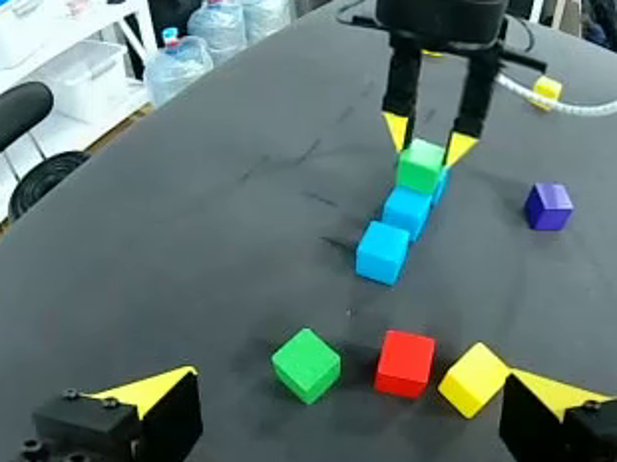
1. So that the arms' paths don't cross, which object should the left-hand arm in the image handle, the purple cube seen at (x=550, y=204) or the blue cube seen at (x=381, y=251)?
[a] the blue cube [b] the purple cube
[a]
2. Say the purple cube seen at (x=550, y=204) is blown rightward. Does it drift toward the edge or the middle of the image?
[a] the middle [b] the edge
[b]
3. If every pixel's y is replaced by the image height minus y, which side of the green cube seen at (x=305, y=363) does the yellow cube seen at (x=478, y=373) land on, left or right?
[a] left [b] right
[b]
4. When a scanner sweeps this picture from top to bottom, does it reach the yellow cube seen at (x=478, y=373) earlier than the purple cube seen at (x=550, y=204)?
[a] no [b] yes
[a]
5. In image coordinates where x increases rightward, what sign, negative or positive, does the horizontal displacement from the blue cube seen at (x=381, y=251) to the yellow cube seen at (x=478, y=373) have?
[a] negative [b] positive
[b]
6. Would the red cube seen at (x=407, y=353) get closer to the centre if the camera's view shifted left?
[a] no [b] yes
[a]
